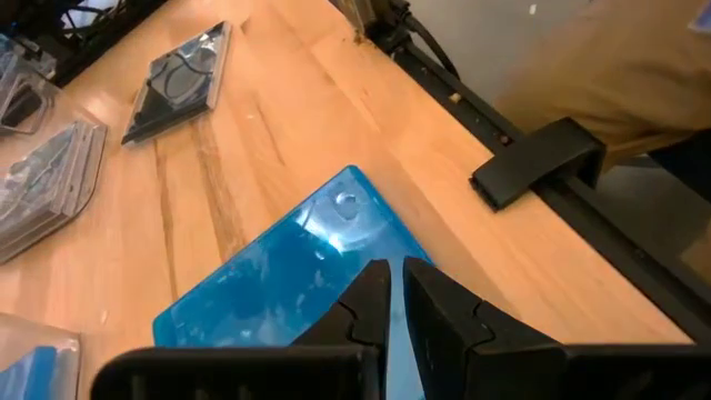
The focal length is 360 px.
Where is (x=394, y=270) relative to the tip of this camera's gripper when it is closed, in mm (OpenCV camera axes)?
(8, 15, 76)

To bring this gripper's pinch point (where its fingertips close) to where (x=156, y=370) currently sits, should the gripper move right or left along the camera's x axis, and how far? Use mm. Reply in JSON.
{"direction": "left", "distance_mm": 30}

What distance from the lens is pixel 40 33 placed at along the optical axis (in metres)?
0.560

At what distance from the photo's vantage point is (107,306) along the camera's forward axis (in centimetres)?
28.1

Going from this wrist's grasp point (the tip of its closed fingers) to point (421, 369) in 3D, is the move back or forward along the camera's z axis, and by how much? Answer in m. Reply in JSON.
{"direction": "back", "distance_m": 0.022}

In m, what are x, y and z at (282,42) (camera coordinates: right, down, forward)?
(-0.076, -0.161, 0.359)

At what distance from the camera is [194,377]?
36 millimetres

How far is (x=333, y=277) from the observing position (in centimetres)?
19.8

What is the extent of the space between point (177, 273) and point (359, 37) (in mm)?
240

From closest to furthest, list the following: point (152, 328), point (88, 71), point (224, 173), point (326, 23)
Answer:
1. point (152, 328)
2. point (224, 173)
3. point (326, 23)
4. point (88, 71)

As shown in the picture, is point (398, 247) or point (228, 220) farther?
point (228, 220)

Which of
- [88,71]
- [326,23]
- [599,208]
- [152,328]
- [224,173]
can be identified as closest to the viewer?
[599,208]

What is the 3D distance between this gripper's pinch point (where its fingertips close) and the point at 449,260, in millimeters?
83

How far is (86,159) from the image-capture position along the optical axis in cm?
39.3

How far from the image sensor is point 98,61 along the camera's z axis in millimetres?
577

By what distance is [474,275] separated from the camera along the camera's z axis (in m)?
0.174

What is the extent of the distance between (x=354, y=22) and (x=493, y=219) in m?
0.211

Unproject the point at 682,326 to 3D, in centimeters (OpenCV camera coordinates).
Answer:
(12.2, 4.6, 13.4)

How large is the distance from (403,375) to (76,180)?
399 mm

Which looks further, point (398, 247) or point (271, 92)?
point (271, 92)

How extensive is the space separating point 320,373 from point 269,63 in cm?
35.9

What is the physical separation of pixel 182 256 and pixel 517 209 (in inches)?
9.23

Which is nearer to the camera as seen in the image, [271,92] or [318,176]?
[318,176]

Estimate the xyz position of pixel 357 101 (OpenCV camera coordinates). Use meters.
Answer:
(-0.001, -0.077, 0.270)

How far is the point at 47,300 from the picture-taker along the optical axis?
31.9cm

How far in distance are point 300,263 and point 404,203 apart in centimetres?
7.0

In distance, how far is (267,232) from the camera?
0.233 meters
